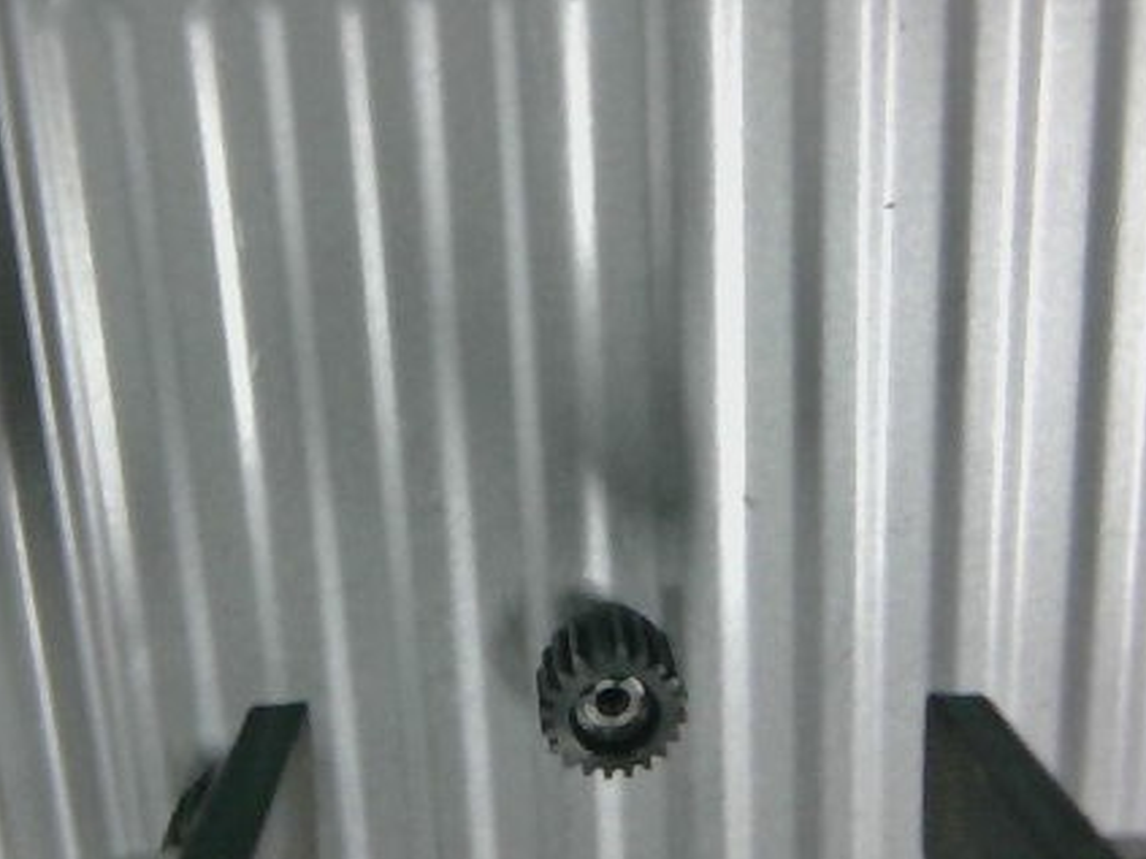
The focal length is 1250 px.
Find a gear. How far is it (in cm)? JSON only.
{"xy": [613, 695], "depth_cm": 18.4}
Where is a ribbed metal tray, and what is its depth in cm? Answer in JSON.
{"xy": [751, 174], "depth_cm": 17.1}
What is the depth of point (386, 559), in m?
0.18
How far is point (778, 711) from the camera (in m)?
0.19
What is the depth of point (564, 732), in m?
0.18
